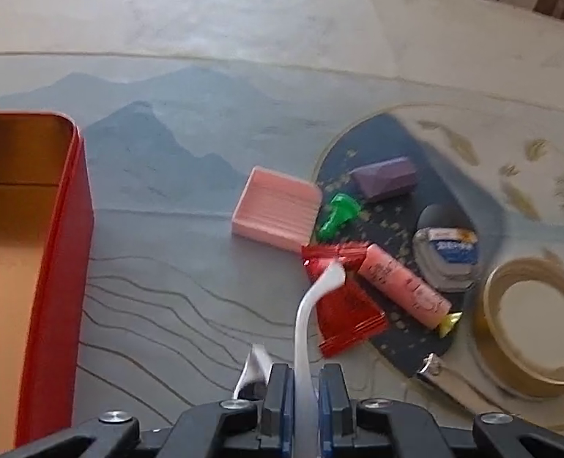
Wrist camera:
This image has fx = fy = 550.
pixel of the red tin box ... (61, 271)
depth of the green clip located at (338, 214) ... 29.9 cm
